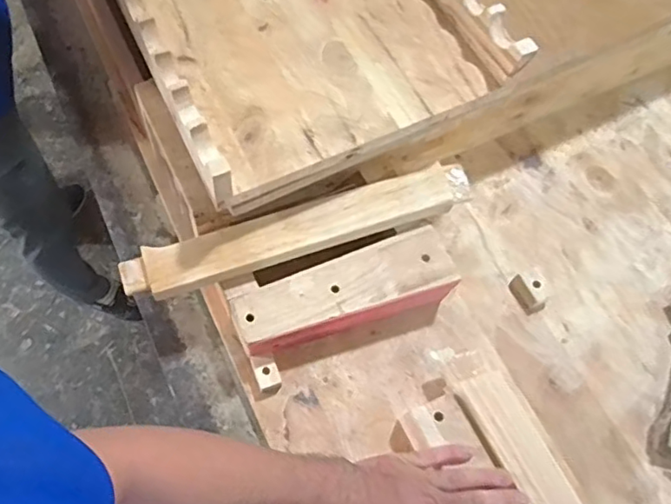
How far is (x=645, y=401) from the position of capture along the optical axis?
721mm

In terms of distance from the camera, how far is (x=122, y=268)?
0.612m

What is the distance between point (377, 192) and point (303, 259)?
112 mm

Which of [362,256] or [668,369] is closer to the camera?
[362,256]

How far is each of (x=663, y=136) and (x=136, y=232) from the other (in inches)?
28.45

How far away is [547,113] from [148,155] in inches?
21.54

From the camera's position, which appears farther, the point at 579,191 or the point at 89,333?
the point at 89,333

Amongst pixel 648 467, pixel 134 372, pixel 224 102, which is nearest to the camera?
pixel 224 102

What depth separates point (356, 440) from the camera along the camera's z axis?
65.0cm

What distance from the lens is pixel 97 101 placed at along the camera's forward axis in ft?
2.702

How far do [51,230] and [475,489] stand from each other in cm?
86.4

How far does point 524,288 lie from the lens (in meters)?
0.747

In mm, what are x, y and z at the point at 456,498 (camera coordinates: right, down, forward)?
(109, 235, 571)

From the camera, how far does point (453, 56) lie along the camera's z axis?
67.5 cm

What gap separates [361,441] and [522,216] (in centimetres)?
36.0

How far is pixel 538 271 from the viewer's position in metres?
0.756

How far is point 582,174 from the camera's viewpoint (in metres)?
0.838

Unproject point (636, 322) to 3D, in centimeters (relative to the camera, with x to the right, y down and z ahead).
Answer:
(34.5, 8.6, 76.0)

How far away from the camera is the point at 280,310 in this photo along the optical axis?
0.630 m

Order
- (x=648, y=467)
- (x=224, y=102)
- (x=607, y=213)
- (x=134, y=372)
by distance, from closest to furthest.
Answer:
(x=224, y=102), (x=648, y=467), (x=607, y=213), (x=134, y=372)

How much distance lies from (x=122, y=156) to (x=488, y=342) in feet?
1.777

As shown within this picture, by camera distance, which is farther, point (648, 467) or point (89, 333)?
point (89, 333)

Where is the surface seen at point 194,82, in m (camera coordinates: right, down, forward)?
(-0.157, -0.186, 0.616)
